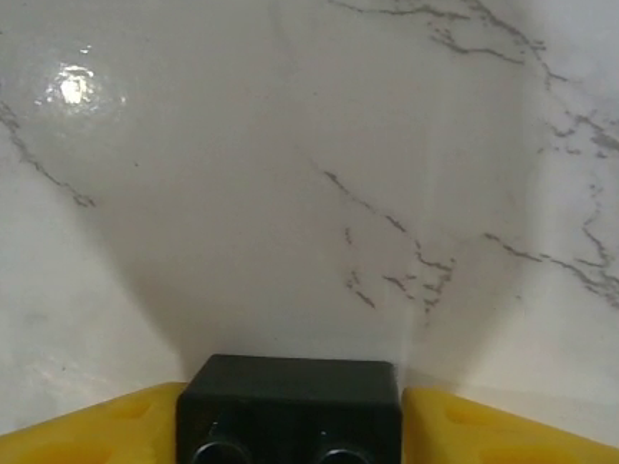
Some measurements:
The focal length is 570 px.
- The black brick at column 288, row 430 — depth?
A. 5.6 inches
B. 9.6 inches
C. 3.3 inches
D. 16.4 inches
- C. 3.3 inches
- Where along the depth axis is the spot at pixel column 219, row 443, counting from the camera?
A. 18.2 inches
B. 10.1 inches
C. 5.7 inches
D. 3.2 inches
- D. 3.2 inches
- Tell me the distance from the viewpoint to the spot at pixel column 434, row 169.
A. 6.5 inches
B. 3.6 inches
- B. 3.6 inches
